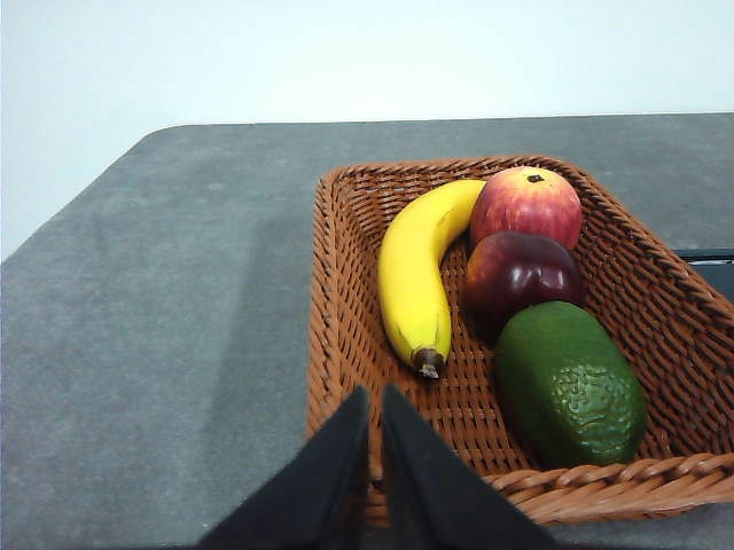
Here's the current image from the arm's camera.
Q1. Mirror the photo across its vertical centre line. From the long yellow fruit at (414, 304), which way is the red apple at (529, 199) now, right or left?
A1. Left.

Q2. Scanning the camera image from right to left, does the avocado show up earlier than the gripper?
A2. Yes.

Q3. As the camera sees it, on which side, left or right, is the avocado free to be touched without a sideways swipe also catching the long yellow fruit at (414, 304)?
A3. Right.

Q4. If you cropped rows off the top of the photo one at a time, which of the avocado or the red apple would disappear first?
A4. The red apple.

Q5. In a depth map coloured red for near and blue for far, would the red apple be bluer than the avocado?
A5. Yes.

